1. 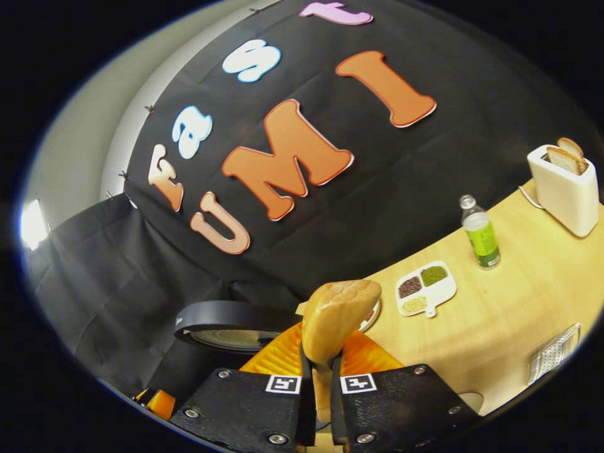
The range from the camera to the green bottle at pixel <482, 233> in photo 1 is 267 millimetres.
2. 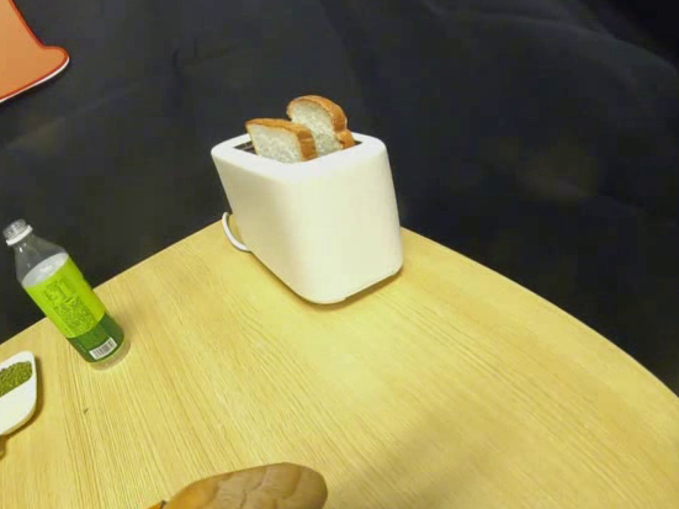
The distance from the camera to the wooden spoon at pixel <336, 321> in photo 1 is 83 millimetres.
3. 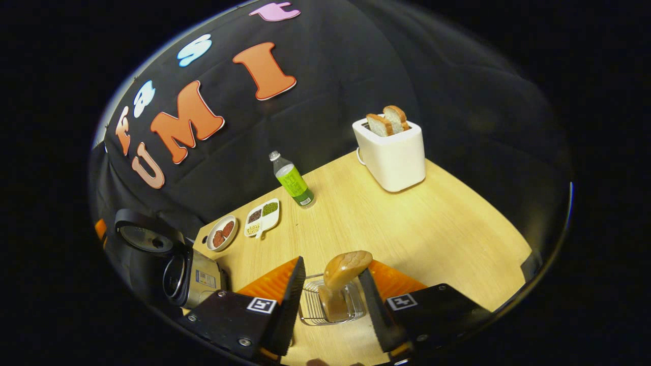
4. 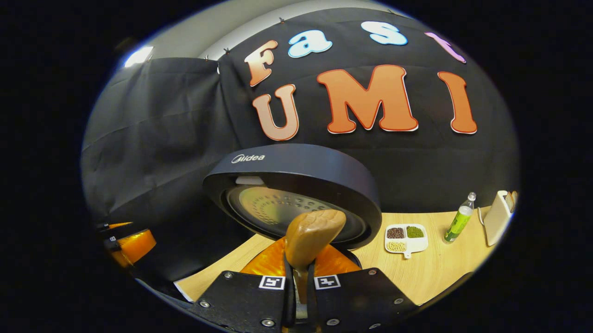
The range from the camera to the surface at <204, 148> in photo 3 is 523 millimetres.
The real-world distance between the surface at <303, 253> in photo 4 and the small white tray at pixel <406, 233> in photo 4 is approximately 492 millimetres.
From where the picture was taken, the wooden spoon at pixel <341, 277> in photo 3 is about 115 millimetres away.
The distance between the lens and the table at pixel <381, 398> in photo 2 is 284 millimetres.
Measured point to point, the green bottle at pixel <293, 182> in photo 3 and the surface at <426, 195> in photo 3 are 336 millimetres apart.
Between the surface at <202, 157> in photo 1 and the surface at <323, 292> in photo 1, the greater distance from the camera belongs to the surface at <202, 157> in photo 1.
